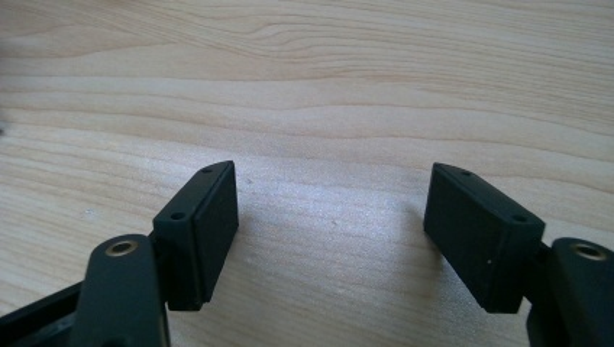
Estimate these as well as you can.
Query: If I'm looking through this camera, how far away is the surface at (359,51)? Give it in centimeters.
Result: 14.6
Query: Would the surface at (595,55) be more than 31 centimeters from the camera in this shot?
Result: No
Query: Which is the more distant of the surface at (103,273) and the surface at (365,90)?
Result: surface at (365,90)
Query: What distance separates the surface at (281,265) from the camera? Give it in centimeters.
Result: 9.8
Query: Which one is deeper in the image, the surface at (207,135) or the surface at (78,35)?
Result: surface at (78,35)
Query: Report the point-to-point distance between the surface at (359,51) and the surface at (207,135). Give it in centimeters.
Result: 8.0
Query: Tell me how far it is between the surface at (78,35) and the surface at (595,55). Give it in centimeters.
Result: 24.6
